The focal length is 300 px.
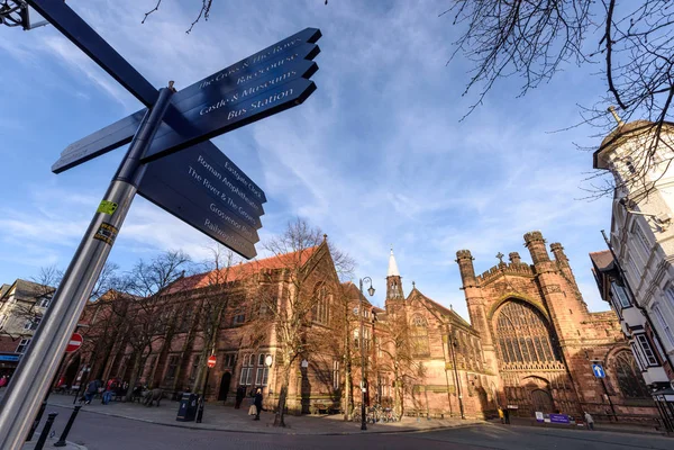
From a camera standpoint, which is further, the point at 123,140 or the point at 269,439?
the point at 269,439

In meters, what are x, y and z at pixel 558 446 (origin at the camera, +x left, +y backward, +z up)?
(-10.55, -14.29, -10.49)

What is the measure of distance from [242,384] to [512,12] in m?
25.1

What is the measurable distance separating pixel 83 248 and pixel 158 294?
2690 centimetres

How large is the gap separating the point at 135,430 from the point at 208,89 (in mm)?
13890

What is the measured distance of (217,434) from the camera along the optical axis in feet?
38.5

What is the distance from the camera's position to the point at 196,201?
3066 millimetres

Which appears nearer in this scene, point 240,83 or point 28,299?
point 240,83

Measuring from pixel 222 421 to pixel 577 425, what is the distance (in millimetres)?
31630

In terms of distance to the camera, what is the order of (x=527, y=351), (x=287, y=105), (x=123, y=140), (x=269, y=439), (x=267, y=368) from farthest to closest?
(x=527, y=351) → (x=267, y=368) → (x=269, y=439) → (x=123, y=140) → (x=287, y=105)

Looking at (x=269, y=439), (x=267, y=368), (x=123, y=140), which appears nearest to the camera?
(x=123, y=140)

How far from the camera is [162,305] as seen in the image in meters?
27.4

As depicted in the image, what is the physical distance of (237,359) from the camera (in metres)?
23.3

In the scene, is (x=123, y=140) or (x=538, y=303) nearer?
(x=123, y=140)

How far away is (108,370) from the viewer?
31312 millimetres

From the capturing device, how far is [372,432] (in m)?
15.3

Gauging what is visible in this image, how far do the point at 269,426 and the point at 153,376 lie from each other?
1928 cm

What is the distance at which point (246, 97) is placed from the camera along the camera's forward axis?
2.61 metres

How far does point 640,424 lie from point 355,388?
25.7 meters

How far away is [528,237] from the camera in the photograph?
40.1m

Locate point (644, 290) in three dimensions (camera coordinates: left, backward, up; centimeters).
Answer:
(-1698, -1661, -363)

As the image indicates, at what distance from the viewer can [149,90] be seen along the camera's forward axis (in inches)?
115

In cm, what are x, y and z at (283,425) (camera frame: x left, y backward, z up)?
(257, -1445, -964)
